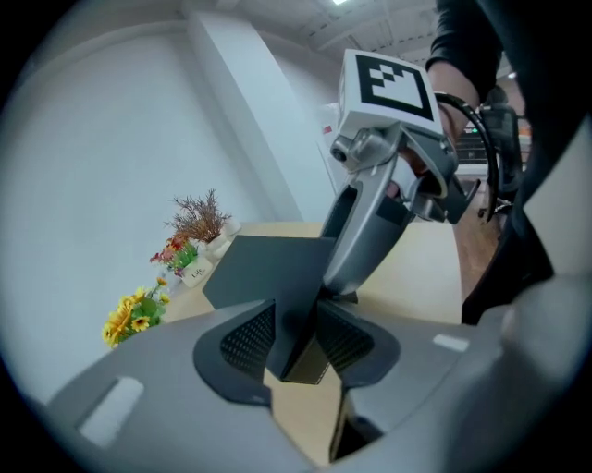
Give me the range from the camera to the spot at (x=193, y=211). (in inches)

around 17.0 inches

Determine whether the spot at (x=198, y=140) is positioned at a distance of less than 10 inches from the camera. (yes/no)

no

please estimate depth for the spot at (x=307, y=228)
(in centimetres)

around 43.2 centimetres

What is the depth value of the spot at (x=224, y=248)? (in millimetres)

around 522 millimetres

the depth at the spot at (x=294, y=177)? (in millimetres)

around 904 millimetres

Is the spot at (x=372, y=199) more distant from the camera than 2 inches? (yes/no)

yes

